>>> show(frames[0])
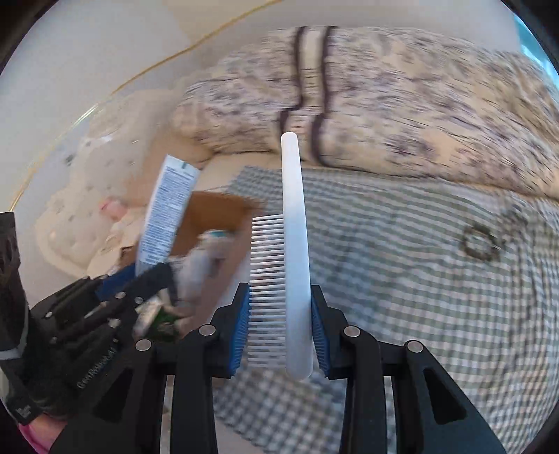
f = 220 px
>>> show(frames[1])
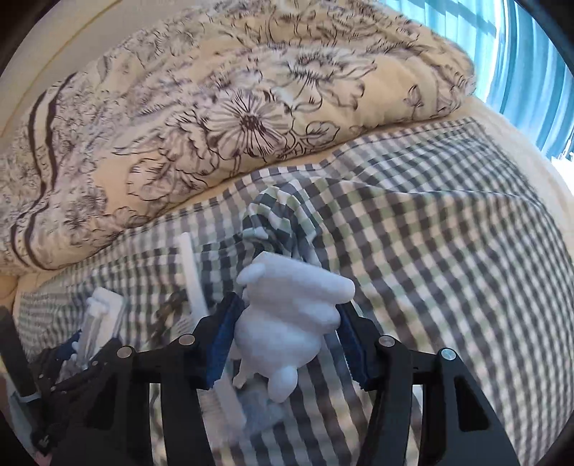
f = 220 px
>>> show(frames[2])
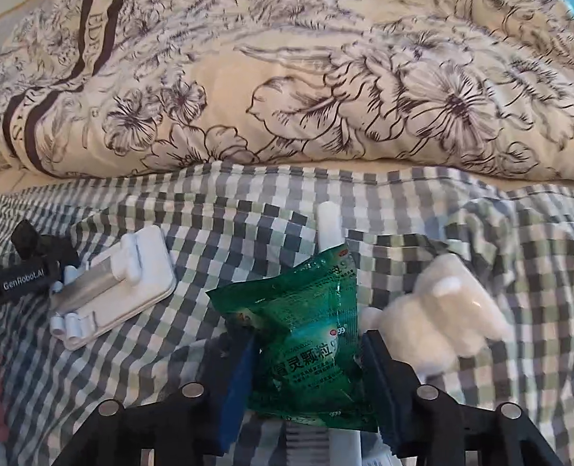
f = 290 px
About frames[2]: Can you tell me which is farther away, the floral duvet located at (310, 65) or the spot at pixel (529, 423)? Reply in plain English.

The floral duvet located at (310, 65) is further away.

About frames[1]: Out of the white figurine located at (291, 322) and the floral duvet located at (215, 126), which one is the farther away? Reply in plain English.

The floral duvet sits farther back.

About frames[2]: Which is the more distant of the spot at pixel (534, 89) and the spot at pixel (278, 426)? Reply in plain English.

The spot at pixel (534, 89).

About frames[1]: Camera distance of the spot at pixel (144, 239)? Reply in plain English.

Roughly 210 mm.

